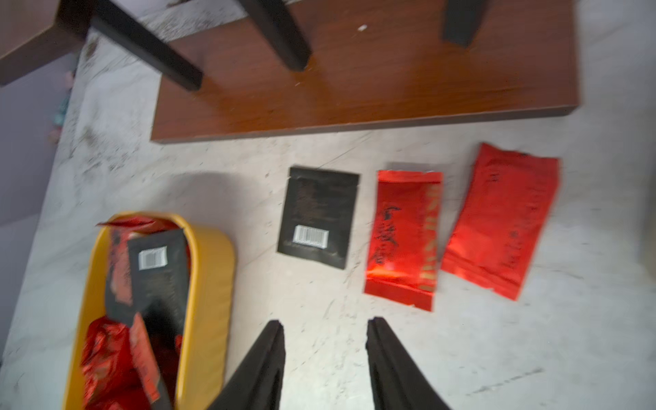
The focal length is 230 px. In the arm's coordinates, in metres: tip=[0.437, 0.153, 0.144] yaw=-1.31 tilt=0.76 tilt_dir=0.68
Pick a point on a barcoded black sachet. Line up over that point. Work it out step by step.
Barcoded black sachet: at (319, 201)
Where the gripper would land: (370, 293)
Gap right in the image ~ -0.051 m
Gap up in the image ~ 0.079 m
Image right, in the arm's axes = (cos(yaw), sin(yaw)) = (cos(-1.31), sin(-1.31)) = (0.258, -0.966)
Image up, in the arm's axes = (-sin(yaw), cos(yaw)) = (0.966, 0.258)
Move = gap right * image right + gap up * image up = -0.051 * (0.258, -0.966) + 0.079 * (0.966, 0.258) = (0.063, 0.070) m
Target = tip + move = (0.437, 0.153) + (0.063, 0.070) = (0.500, 0.223) m
Length of the move = sqrt(0.063**2 + 0.070**2) = 0.094 m
Lined up before moving (within 0.02 m)? 0.094 >= 0.02, so no
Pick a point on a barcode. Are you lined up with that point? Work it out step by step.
Barcode: at (313, 236)
Where the gripper would land: (370, 293)
Gap right in the image ~ -0.058 m
Gap up in the image ~ 0.046 m
Image right, in the arm's axes = (cos(yaw), sin(yaw)) = (cos(-1.31), sin(-1.31)) = (0.258, -0.966)
Image up, in the arm's axes = (-sin(yaw), cos(yaw)) = (0.966, 0.258)
Move = gap right * image right + gap up * image up = -0.058 * (0.258, -0.966) + 0.046 * (0.966, 0.258) = (0.029, 0.068) m
Target = tip + move = (0.437, 0.153) + (0.029, 0.068) = (0.466, 0.221) m
Length of the move = sqrt(0.029**2 + 0.068**2) = 0.074 m
Lined up (within 0.02 m)? 0.074 >= 0.02, so no
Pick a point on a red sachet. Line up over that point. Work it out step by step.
Red sachet: at (513, 187)
Where the gripper would land: (370, 293)
Gap right in the image ~ 0.109 m
Gap up in the image ~ 0.076 m
Image right, in the arm's axes = (cos(yaw), sin(yaw)) = (cos(-1.31), sin(-1.31)) = (0.258, -0.966)
Image up, in the arm's axes = (-sin(yaw), cos(yaw)) = (0.966, 0.258)
Move = gap right * image right + gap up * image up = 0.109 * (0.258, -0.966) + 0.076 * (0.966, 0.258) = (0.102, -0.086) m
Target = tip + move = (0.437, 0.153) + (0.102, -0.086) = (0.539, 0.067) m
Length of the move = sqrt(0.102**2 + (-0.086)**2) = 0.133 m
Lined up before moving (within 0.02 m)? 0.133 >= 0.02, so no
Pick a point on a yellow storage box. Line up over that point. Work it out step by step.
Yellow storage box: at (199, 386)
Where the gripper would land: (370, 293)
Gap right in the image ~ -0.156 m
Gap up in the image ~ -0.083 m
Image right, in the arm's axes = (cos(yaw), sin(yaw)) = (cos(-1.31), sin(-1.31)) = (0.258, -0.966)
Image up, in the arm's axes = (-sin(yaw), cos(yaw)) = (0.966, 0.258)
Move = gap right * image right + gap up * image up = -0.156 * (0.258, -0.966) + (-0.083) * (0.966, 0.258) = (-0.120, 0.129) m
Target = tip + move = (0.437, 0.153) + (-0.120, 0.129) = (0.317, 0.282) m
Length of the move = sqrt((-0.120)**2 + 0.129**2) = 0.176 m
Lined up before moving (within 0.02 m)? 0.176 >= 0.02, so no
